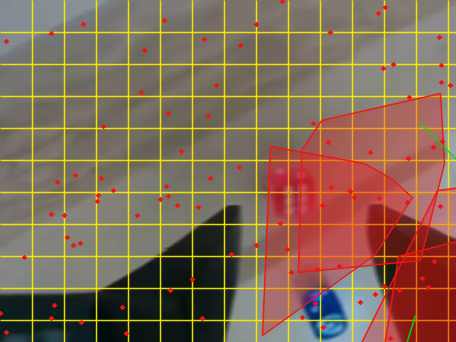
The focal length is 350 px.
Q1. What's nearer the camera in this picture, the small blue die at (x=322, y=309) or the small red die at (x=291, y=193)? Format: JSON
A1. {"result": "small red die"}

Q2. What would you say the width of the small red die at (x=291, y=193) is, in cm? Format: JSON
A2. {"result_cm": 1.5}

